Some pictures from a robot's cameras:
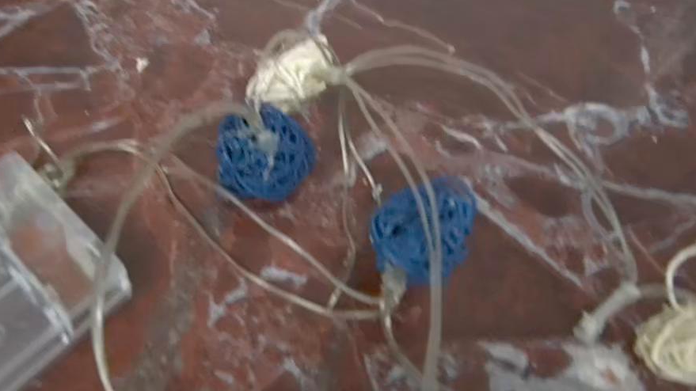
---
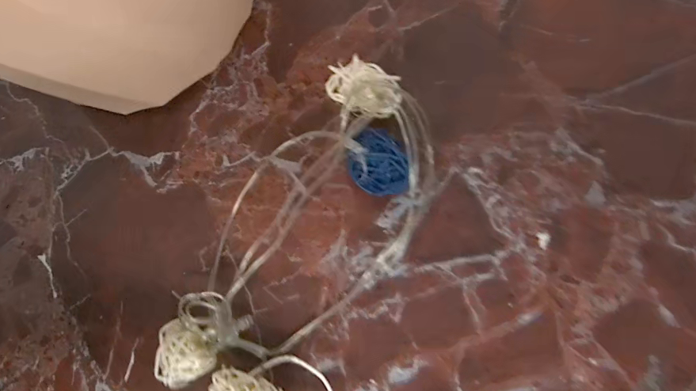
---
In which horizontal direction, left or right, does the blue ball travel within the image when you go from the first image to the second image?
right
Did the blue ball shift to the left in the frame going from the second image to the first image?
yes
